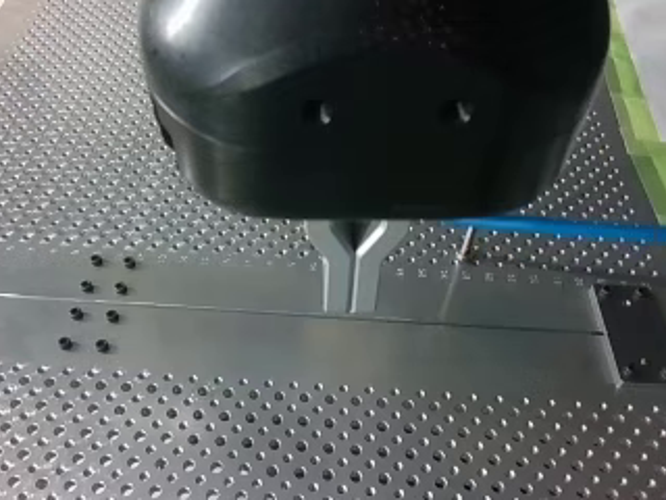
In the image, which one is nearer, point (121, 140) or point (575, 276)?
point (575, 276)

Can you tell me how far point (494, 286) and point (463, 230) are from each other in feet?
0.23

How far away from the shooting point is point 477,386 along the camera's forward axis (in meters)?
0.50

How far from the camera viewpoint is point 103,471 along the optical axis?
438 millimetres

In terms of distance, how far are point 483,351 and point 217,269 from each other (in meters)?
0.24

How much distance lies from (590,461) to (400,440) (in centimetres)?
13.8

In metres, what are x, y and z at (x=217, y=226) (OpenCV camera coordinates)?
(-0.112, -0.023, 0.607)

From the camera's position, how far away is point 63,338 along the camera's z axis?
0.51 metres

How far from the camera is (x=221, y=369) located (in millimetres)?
500

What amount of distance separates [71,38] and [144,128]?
0.22m

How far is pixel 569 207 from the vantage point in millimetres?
647

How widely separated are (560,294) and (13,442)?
464 mm

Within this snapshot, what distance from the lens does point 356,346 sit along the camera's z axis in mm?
522

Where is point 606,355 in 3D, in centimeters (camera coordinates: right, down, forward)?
(22.5, 8.7, 53.1)

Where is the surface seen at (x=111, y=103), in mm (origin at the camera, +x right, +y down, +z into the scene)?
(-257, -170, 729)

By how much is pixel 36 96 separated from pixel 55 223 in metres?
0.22

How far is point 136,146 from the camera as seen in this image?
26.70 inches

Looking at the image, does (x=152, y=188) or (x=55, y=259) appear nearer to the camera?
(x=55, y=259)

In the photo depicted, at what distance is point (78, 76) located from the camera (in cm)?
75.9

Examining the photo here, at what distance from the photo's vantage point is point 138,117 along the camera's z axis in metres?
0.71

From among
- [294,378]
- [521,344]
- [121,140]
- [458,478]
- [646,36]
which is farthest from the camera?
[646,36]

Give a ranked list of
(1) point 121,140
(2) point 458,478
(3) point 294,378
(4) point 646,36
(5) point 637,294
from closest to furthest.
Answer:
(2) point 458,478, (3) point 294,378, (5) point 637,294, (1) point 121,140, (4) point 646,36

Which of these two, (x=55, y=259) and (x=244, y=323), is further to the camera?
(x=55, y=259)
